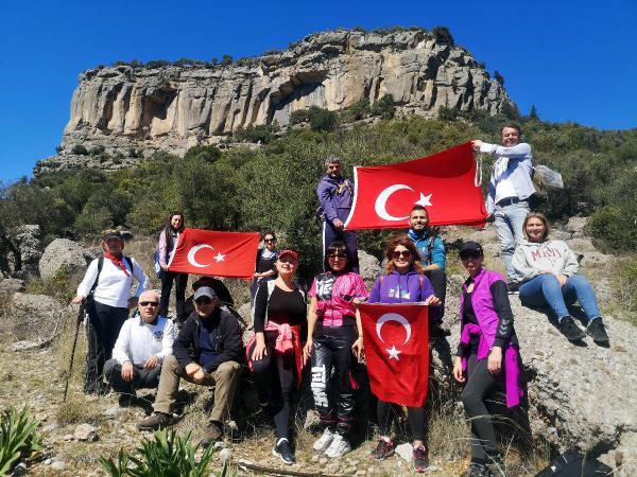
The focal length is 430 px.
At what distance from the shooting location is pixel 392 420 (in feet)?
14.2

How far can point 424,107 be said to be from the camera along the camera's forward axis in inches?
2346

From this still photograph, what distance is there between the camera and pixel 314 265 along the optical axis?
1234 cm

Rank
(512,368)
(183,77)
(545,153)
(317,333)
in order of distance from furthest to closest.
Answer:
(183,77) > (545,153) > (317,333) > (512,368)

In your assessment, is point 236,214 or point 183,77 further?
point 183,77

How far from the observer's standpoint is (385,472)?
3684mm

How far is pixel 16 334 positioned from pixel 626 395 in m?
9.57

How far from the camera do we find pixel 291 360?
4281 mm

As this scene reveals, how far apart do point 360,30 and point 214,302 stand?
7608 cm

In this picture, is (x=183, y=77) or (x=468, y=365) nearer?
(x=468, y=365)

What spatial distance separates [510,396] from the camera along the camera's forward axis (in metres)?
3.37

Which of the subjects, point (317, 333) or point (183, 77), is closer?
point (317, 333)

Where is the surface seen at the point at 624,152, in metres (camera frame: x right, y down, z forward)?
(23.78, -6.72, 33.75)

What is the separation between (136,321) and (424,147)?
29.7 metres

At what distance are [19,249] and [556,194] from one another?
24.0 m

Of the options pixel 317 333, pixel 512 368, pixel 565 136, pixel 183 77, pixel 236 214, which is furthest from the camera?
pixel 183 77

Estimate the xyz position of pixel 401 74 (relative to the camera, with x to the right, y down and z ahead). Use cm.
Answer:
(1223, -2406, 6378)

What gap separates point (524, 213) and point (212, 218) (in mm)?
15319

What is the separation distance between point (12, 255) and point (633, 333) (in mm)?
17827

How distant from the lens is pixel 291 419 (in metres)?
4.57

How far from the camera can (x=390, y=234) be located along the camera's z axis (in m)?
13.0

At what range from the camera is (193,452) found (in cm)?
340

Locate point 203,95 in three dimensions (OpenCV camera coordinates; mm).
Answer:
(-20252, -25106, 76438)
